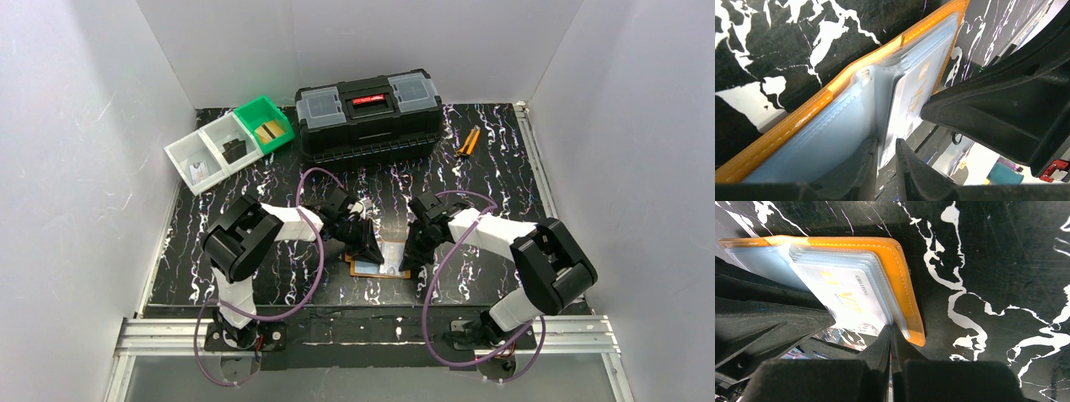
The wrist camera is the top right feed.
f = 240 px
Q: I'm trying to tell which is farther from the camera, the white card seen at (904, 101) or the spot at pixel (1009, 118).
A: The spot at pixel (1009, 118).
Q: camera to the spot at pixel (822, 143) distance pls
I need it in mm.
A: About 98 millimetres.
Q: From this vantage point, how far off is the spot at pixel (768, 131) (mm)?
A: About 82 millimetres.
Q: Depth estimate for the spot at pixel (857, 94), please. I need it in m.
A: About 0.106 metres.
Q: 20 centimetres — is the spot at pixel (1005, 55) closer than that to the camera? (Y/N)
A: N.
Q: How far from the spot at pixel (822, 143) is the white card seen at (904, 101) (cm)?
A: About 5.1 centimetres.
